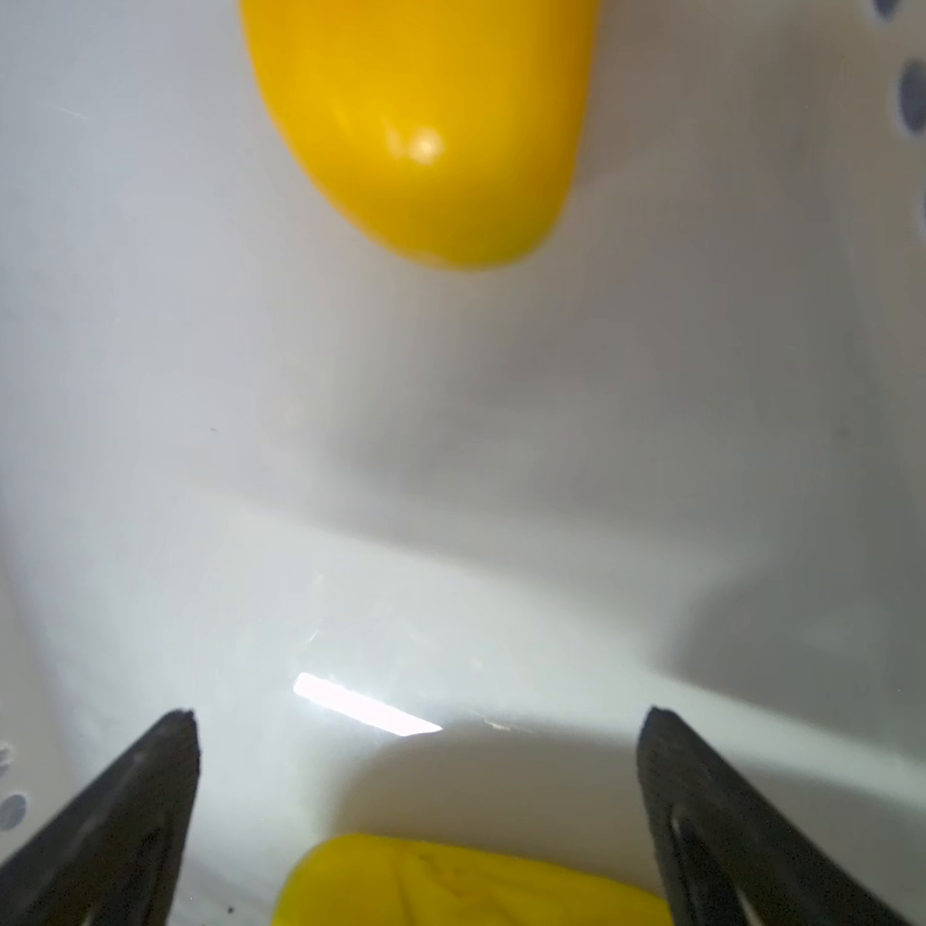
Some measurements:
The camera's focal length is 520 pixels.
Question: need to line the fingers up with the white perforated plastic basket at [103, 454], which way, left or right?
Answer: left

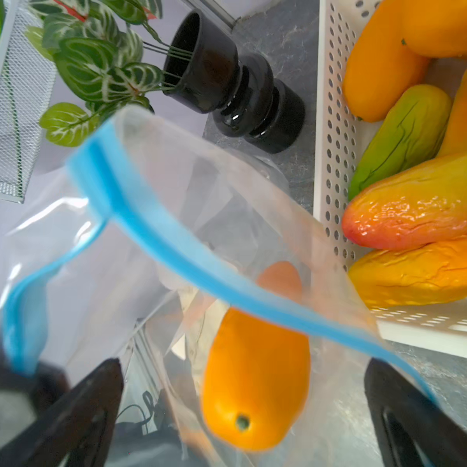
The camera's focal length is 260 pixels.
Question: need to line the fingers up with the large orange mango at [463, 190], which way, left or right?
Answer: right

